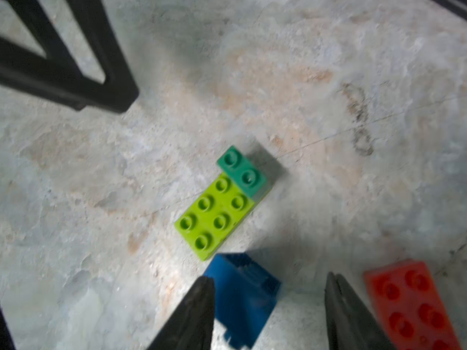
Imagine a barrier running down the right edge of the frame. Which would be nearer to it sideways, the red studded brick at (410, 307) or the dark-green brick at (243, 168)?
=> The red studded brick
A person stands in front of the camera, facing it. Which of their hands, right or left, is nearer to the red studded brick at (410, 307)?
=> Left
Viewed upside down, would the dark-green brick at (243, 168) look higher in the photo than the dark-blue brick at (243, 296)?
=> No
